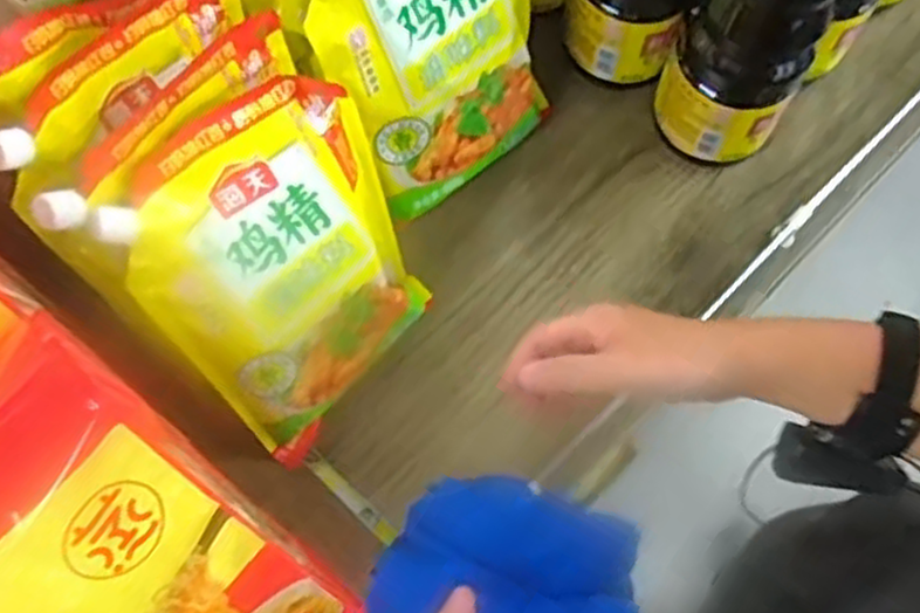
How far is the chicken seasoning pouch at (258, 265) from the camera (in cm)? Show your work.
Endpoints: (172, 136), (382, 356)
Actual size: about 20.3 cm
Size in pixels = sqrt((382 - 172)^2 + (356 - 136)^2) = 304 px
Focal length: about 860 px
Distance = focal length * actual size / size in pixels = 860 * 20.3 / 304 = 57.4 cm
